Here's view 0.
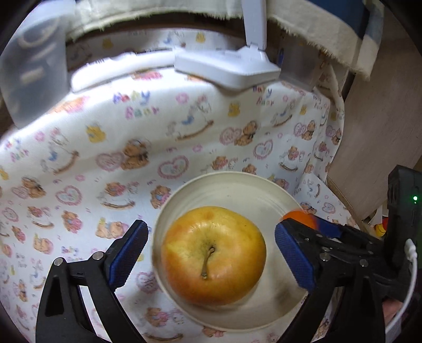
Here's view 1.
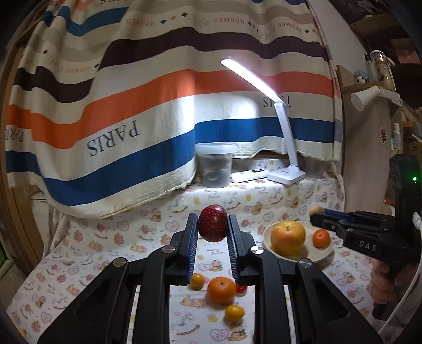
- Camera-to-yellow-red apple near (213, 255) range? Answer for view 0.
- 98 mm or so.
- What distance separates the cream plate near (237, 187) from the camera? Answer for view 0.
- Around 220 mm.
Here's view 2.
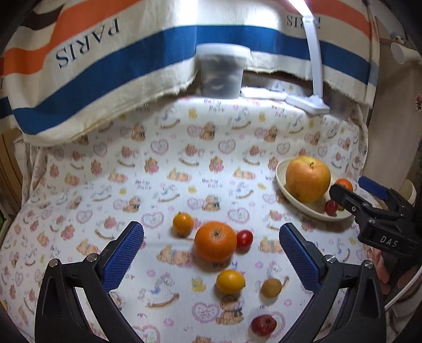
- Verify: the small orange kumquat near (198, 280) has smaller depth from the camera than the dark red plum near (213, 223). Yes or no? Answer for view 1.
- no
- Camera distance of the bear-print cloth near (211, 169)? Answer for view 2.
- 331 mm, roughly.
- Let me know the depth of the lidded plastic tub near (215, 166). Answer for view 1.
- Estimated at 391 mm.
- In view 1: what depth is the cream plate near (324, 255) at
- Estimated at 281 mm.
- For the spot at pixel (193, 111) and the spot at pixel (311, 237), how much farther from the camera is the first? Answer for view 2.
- 64 mm, approximately.
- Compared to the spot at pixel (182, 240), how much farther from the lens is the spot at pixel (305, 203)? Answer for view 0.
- It's 167 mm farther away.
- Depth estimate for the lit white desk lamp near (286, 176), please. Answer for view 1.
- The depth is 424 mm.
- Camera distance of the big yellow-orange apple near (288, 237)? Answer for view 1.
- I'd estimate 299 mm.
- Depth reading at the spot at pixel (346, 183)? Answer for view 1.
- 437 mm from the camera.
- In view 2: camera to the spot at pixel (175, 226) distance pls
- Estimated at 201 mm.
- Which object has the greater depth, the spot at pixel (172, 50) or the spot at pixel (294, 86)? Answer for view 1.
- The spot at pixel (294, 86) is deeper.
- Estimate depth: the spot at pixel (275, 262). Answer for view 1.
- The depth is 64 mm.
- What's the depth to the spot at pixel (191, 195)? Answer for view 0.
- It's 198 mm away.
